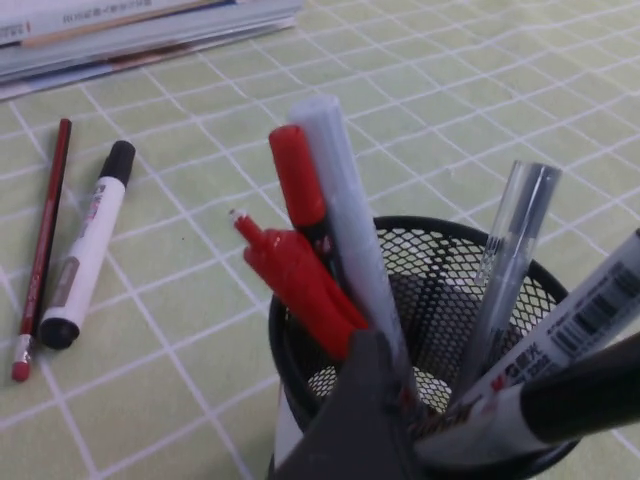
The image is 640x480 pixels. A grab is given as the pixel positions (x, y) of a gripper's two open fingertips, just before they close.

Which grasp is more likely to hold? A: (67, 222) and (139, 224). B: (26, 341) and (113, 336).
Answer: A

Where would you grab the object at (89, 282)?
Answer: [[62, 233], [136, 238]]

